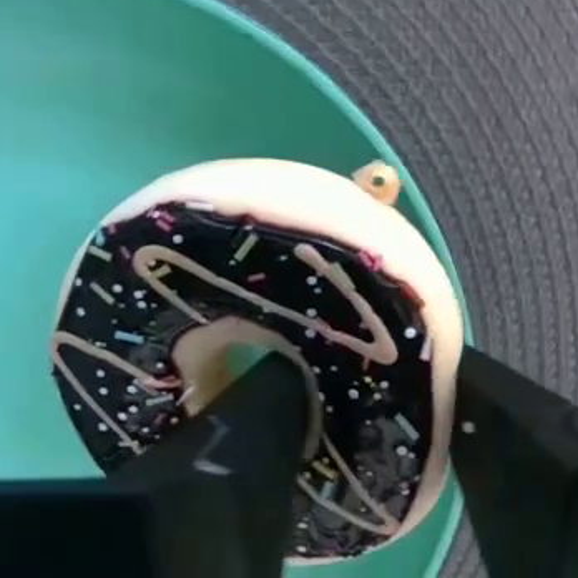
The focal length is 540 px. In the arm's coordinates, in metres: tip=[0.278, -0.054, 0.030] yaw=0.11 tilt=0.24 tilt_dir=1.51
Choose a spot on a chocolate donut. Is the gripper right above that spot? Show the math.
Chocolate donut: pixel (253, 354)
Going straight down, the gripper lands at: (381, 368)
Offset right in the image ≈ -0.024 m
Offset up in the image ≈ 0.007 m
Image right, in the arm's axes = (cos(yaw), sin(yaw)) = (cos(0.11), sin(0.11)) = (0.994, 0.110)
Image up, in the arm's axes = (-sin(yaw), cos(yaw)) = (-0.110, 0.994)
Move = offset right * image right + offset up * image up = -0.024 * (0.994, 0.110) + 0.007 * (-0.110, 0.994) = (-0.025, 0.004) m
New position = tip + move = (0.278, -0.054) + (-0.025, 0.004) = (0.253, -0.050) m
Distance to move = sqrt((-0.025)^2 + 0.004^2) = 0.025 m
Lined up (within 0.02 m)? 0.025 >= 0.02, so no
